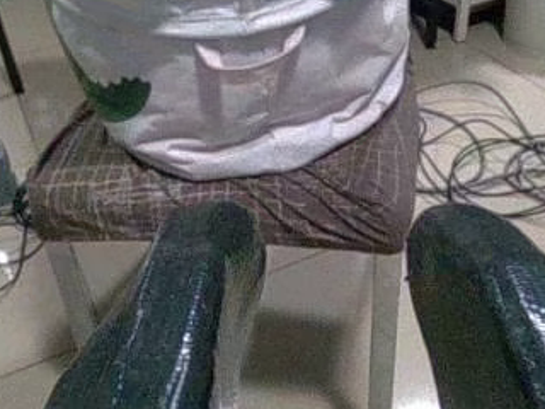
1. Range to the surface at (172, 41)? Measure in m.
0.581 m, roughly.
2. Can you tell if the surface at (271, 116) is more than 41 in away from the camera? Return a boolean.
False
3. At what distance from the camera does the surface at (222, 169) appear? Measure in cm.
Its depth is about 65.9 cm.
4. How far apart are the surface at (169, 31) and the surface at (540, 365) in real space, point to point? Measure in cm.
That's roughly 54.6 cm.
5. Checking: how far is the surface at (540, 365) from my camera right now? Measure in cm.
6.4 cm from the camera.
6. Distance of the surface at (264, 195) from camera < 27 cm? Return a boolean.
False
